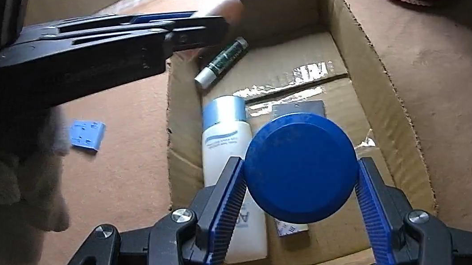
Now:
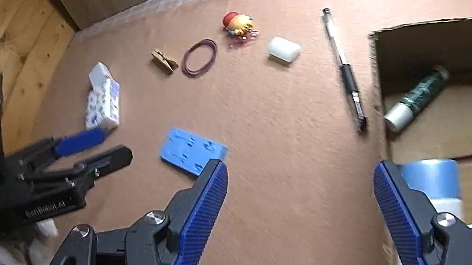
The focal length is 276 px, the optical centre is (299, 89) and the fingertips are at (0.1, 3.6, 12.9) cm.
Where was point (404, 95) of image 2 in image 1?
[210, 61]
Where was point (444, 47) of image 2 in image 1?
[243, 21]
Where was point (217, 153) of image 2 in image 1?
[98, 129]
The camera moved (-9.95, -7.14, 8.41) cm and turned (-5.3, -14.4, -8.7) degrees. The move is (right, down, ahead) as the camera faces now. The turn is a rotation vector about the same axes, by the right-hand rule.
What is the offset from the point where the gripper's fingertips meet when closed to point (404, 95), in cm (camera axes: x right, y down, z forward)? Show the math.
Same point in image 1: (210, 61)
Lens distortion: too large to triangulate
Depth by eye ≈ 22.4 cm
Right of the camera ≈ 9.0 cm
Down from the camera ≈ 0.5 cm
From the fingertips = (right, down, depth) - fingertips = (9.0, 0.5, 22.4) - (0.1, 3.6, 12.9) = (8.9, -3.1, 9.5) cm
If I closed now, would that point be between the fingertips? no
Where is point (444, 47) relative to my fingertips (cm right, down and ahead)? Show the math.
Same point in image 1: (243, 21)
Lens distortion: too large to triangulate
Depth by eye ≈ 20.1 cm
Right of the camera ≈ 11.8 cm
Down from the camera ≈ -3.5 cm
From the fingertips = (right, down, depth) - fingertips = (11.8, -3.5, 20.1) - (0.1, 3.6, 12.9) = (11.7, -7.1, 7.2) cm
If I closed now, would that point be between the fingertips? no
